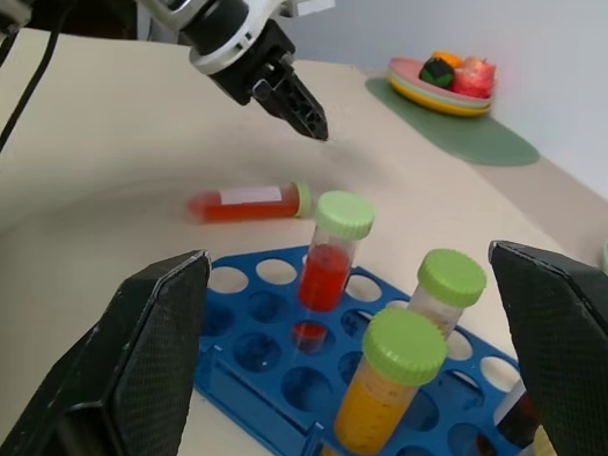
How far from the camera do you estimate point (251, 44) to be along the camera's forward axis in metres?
0.32

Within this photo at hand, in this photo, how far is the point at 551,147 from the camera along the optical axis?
72.4 centimetres

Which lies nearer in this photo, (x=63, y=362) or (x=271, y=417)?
(x=63, y=362)

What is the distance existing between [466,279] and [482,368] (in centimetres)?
10.7

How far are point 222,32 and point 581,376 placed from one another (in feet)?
0.99

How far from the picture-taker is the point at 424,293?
9.37 inches

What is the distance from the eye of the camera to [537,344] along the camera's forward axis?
80mm

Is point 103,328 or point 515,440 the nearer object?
point 103,328

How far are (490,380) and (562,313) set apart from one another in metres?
0.25

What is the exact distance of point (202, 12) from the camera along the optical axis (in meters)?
0.30

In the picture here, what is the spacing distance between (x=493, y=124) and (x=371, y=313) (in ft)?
2.03

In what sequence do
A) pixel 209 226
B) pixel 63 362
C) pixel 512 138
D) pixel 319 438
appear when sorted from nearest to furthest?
pixel 63 362, pixel 319 438, pixel 209 226, pixel 512 138

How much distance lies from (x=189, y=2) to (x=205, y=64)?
0.142 ft

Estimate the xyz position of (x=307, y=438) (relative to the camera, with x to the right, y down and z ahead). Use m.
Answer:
(0.002, 0.107, 0.232)

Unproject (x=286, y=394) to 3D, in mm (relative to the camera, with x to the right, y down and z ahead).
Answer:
(-9, 89, 245)

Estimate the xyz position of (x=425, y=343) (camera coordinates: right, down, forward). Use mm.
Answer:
(51, 48, 190)

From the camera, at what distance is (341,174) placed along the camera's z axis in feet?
1.75

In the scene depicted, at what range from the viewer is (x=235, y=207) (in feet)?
1.34

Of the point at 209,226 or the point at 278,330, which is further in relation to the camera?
the point at 209,226

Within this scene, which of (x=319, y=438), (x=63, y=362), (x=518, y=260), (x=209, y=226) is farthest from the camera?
(x=209, y=226)

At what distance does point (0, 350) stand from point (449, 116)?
714mm

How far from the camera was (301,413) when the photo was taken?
23.4 cm

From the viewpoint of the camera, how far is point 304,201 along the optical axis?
1.439 ft
